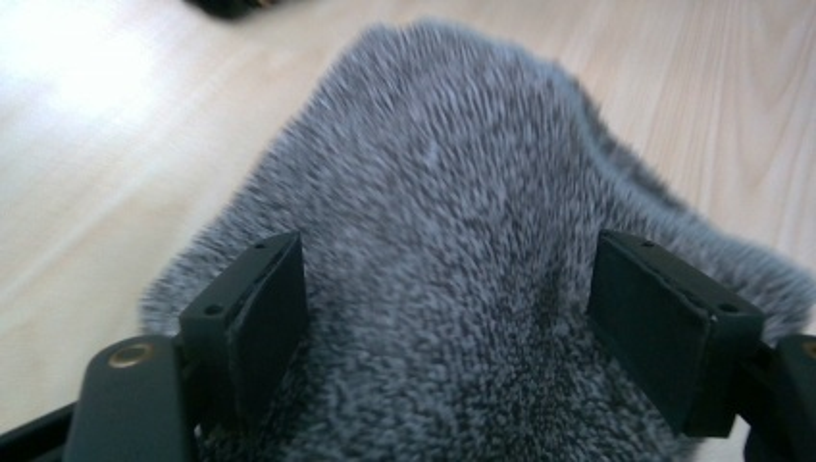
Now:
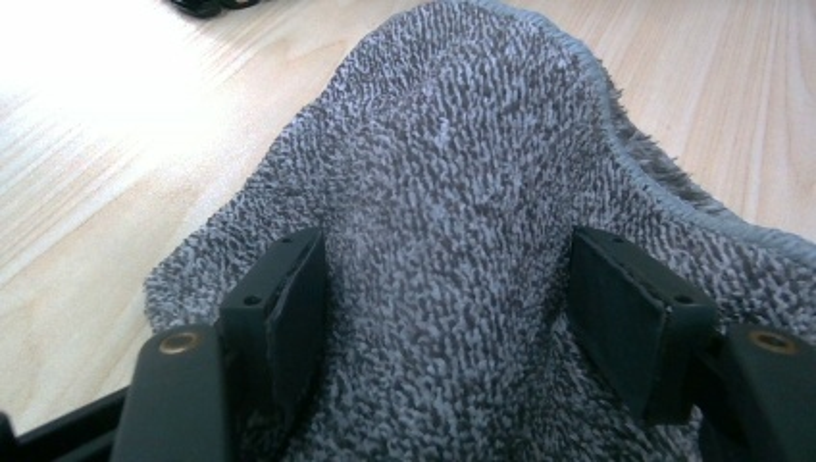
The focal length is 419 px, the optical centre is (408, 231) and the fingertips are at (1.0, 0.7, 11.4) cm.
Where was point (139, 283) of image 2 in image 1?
[133, 300]
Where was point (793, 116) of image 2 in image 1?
[743, 115]
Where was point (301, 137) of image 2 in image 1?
[288, 153]
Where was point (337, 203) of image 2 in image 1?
[322, 216]
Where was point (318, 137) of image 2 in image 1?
[306, 154]
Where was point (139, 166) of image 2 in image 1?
[128, 184]
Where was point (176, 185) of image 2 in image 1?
[164, 201]
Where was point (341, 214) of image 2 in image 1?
[326, 228]
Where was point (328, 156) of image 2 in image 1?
[316, 173]
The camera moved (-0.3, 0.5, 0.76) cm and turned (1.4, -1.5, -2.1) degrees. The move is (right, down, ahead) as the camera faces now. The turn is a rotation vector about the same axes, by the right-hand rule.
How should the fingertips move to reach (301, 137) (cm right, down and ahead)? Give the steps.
Same point in image 1: (288, 153)
Lens distortion: small
Corrected for the turn = (288, 153) rotated by (-1.4, 1.5, 2.1) degrees = (303, 160)
Shift in y = 160 - 137 = 23 px
Pixels from centre = 160 - 231 = -71 px
Depth = (focal length * move down - pixels from centre * move ahead) / shift = (419 * 0.5 - (-71) * 0.76) / 23 = (209.5 - (-53.96)) / 23 = 263.46 / 23 = 11.5 cm
Right of the camera = (x - centre x) * depth / focal length = (301 - 408) * 11.5 / 419 = -2.9 cm
Down from the camera = (y - centre y) * depth / focal length = (137 - 231) * 11.5 / 419 = -2.6 cm
From the fingertips = (right, down, depth) - fingertips = (-2.9, -2.6, 11.5) - (1.0, 0.7, 11.4) = (-3.9, -3.3, 0.1) cm
Between the fingers? no
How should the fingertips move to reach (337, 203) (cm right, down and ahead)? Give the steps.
Same point in image 1: (322, 216)
Lens distortion: small, but the shift is too small to rely on once the turn is undone
Estimated depth ≈ 10.5 cm
Right of the camera = (x - centre x) * depth / focal length = (337 - 408) * 10.5 / 419 = -1.8 cm
Down from the camera = (y - centre y) * depth / focal length = (203 - 231) * 10.5 / 419 = -0.7 cm
From the fingertips = (right, down, depth) - fingertips = (-1.8, -0.7, 10.5) - (1.0, 0.7, 11.4) = (-2.8, -1.4, -0.9) cm
Between the fingers? maybe
